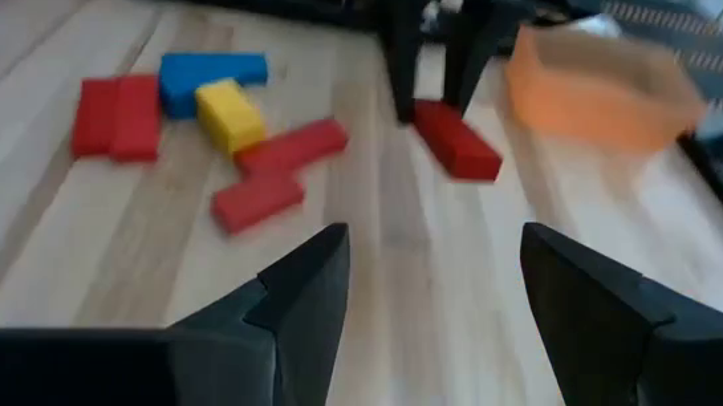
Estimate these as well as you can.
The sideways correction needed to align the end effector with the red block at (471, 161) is 25 mm to the right.
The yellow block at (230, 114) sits 264 mm from the gripper's fingertips.
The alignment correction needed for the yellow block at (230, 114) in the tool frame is 136 mm to the left and 21 mm down.
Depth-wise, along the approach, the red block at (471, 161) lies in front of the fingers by 91 mm.
